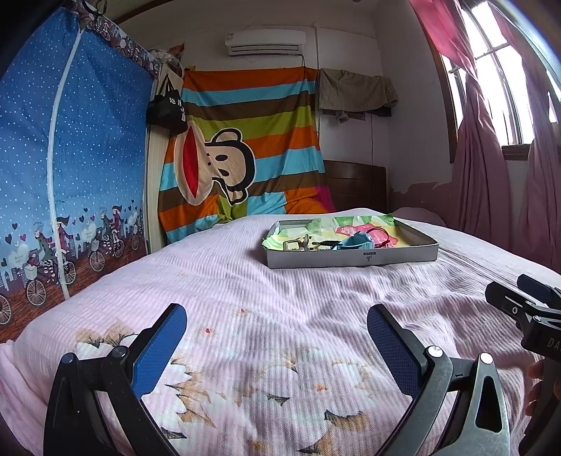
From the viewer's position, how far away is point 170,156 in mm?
1385

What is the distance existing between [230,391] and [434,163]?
1.644 metres

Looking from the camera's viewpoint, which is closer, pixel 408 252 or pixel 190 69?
pixel 408 252

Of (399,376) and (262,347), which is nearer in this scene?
(399,376)

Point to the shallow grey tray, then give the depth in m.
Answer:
(351, 258), 0.355 m

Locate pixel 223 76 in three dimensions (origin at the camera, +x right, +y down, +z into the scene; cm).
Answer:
(-48.8, -152.5, 148.2)

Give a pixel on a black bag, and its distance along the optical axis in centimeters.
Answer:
(167, 109), 104.5 centimeters

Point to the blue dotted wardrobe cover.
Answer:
[70,147]

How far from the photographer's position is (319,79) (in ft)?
5.125

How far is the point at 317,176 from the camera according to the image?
1676 mm

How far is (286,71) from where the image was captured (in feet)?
5.178

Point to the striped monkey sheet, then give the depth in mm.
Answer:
[242, 151], 1635 mm

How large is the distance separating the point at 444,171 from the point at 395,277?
124.9cm

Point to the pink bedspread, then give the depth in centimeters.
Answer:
(245, 288), 28.4 centimeters

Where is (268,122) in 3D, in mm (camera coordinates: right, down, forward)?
(-78, -1040, 1637)

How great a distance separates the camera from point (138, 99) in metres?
0.857

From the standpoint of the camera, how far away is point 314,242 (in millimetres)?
497

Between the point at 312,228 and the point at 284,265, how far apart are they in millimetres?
238

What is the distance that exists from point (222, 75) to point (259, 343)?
2.136 meters

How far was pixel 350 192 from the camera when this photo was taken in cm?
180.5

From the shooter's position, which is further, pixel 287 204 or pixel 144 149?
pixel 287 204

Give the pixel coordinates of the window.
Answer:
(491, 70)

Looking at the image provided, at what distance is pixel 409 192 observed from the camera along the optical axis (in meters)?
1.502
